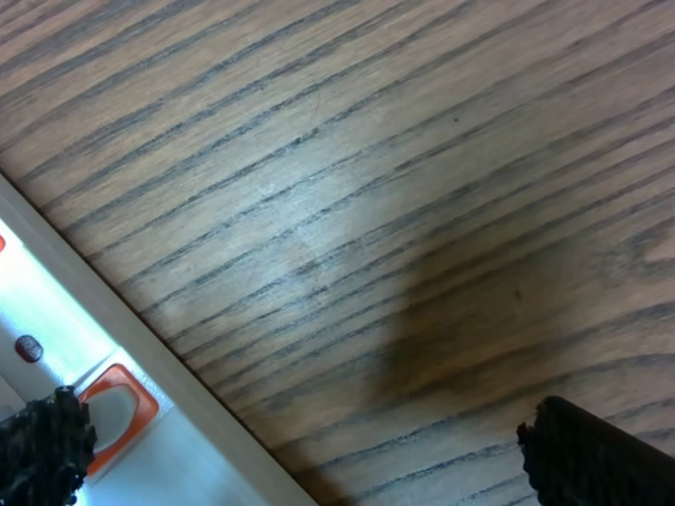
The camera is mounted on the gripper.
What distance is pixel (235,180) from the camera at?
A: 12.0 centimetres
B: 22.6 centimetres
A
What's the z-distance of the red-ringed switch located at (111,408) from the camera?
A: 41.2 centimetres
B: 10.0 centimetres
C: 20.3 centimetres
B
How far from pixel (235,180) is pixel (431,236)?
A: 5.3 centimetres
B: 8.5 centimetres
A
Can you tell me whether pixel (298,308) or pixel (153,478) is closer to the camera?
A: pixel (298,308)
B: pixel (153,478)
B
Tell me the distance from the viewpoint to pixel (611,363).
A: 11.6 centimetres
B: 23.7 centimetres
A
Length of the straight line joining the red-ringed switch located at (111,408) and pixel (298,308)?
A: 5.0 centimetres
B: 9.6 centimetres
A
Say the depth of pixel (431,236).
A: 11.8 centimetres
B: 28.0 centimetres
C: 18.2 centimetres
A
